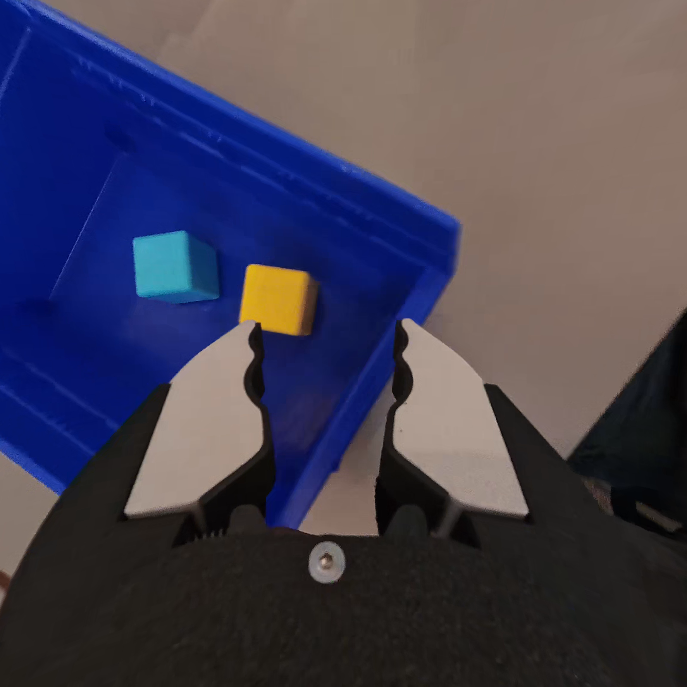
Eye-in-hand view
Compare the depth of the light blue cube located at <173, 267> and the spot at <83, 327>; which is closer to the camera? the light blue cube located at <173, 267>
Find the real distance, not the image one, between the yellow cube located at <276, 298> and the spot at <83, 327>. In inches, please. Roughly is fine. 8 inches
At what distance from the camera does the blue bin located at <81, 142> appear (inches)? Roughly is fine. 9 inches
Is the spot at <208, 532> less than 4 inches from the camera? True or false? true
